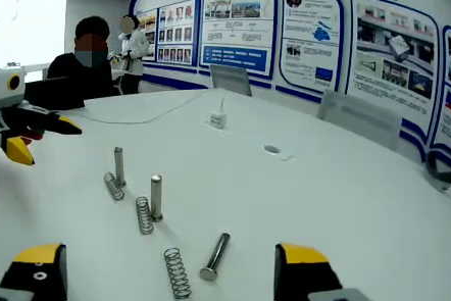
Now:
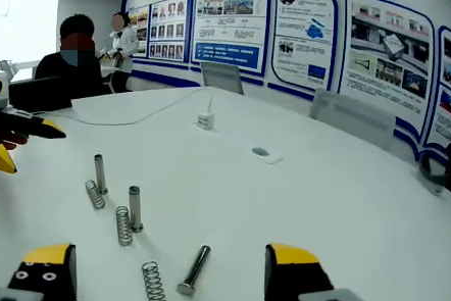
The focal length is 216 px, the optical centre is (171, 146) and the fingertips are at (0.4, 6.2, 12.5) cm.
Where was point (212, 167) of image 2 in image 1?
[227, 163]
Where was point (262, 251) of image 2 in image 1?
[273, 250]
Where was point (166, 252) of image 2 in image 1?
[187, 240]
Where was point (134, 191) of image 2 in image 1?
[156, 180]
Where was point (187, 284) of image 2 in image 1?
[210, 268]
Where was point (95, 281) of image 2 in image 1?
[116, 269]
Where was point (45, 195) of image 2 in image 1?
[62, 187]
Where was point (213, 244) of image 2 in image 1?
[232, 232]
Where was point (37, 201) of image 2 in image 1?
[54, 193]
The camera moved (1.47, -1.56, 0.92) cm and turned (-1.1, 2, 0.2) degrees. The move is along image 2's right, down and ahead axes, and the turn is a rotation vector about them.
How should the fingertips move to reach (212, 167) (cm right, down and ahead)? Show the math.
Same point in image 1: (227, 163)
Lens distortion: small
Without the rotation = (227, 163) rotated by (1.1, -2, -0.2) degrees = (219, 159)
Parallax in y = 159 - 167 = -8 px, too small to triangulate
Depth by eye ~ 37.8 cm
Right of the camera ~ 7.4 cm
Down from the camera ~ 3.8 cm
From the fingertips = (right, down, depth) - fingertips = (7.4, 3.8, 37.8) - (0.4, 6.2, 12.5) = (7.0, -2.4, 25.3) cm
Between the fingers? no
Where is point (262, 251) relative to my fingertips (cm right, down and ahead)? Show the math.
Same point in image 1: (273, 250)
Lens distortion: too large to triangulate
Depth by eye ~ 20.8 cm
Right of the camera ~ 10.4 cm
Down from the camera ~ 11.9 cm
From the fingertips = (right, down, depth) - fingertips = (10.4, 11.9, 20.8) - (0.4, 6.2, 12.5) = (10.0, 5.7, 8.3) cm
Between the fingers? no
